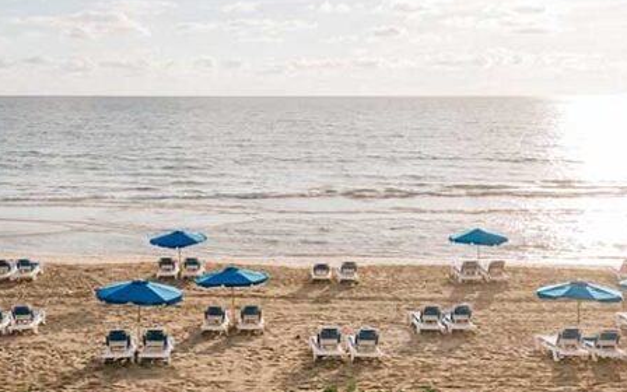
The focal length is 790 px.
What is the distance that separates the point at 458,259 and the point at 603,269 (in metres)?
5.41

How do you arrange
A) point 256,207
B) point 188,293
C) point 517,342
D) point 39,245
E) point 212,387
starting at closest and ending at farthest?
point 212,387 < point 517,342 < point 188,293 < point 39,245 < point 256,207

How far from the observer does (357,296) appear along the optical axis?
22.1m

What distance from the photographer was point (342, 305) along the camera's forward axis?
828 inches

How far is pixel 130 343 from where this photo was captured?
15921mm

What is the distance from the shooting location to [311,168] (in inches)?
2579

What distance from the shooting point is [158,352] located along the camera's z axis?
15810 mm

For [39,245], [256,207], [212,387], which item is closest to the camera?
[212,387]

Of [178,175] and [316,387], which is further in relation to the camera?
[178,175]

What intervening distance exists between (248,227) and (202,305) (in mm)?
16288

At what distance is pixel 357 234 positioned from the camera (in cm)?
3517

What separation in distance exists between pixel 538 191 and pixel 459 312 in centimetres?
3666

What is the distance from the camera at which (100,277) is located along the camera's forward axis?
23.4 metres

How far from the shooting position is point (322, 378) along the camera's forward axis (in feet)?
49.7

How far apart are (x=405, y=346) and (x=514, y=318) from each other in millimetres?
3854

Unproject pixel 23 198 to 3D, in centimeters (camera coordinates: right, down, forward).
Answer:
(-1733, 13, 4667)

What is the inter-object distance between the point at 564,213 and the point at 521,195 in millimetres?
8457

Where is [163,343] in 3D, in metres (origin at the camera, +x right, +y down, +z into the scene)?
(-3.04, 2.98, 15.89)

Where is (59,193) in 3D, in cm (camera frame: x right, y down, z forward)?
(-1576, -12, 4860)

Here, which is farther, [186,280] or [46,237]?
[46,237]

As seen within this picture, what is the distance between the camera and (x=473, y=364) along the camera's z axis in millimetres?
16148

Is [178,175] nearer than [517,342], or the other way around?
[517,342]

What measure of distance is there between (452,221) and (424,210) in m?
4.26
